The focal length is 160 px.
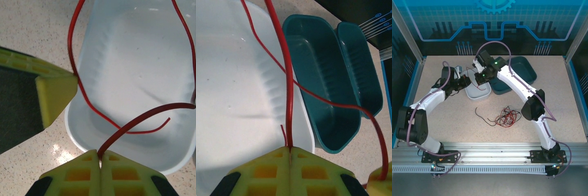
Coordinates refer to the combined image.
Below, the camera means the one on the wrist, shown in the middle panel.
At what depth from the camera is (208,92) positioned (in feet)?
0.670

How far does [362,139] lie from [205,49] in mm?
460

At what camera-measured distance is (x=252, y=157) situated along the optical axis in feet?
0.758

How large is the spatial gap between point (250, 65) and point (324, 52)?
18.5cm

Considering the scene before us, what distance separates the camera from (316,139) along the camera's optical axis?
247mm

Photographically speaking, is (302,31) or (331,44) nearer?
(302,31)

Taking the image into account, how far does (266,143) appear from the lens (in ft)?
0.818

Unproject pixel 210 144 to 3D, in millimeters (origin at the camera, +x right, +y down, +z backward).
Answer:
(-106, 59, -196)

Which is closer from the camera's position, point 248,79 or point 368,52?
point 248,79

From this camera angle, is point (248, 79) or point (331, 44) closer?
point (248, 79)

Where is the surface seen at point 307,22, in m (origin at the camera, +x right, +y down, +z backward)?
(0.026, -0.145, -0.306)

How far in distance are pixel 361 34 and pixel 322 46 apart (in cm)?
17.0

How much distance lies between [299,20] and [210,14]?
151 mm

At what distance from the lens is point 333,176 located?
0.062 meters

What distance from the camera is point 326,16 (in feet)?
1.543

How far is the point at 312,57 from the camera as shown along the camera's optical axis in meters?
0.375

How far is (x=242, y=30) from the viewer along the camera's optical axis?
237 millimetres

